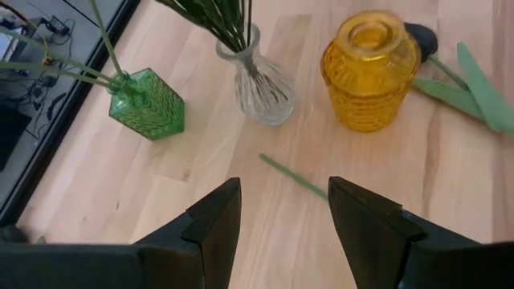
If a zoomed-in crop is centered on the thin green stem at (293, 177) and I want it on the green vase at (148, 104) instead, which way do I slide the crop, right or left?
left

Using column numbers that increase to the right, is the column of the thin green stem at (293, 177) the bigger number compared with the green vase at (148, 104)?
yes

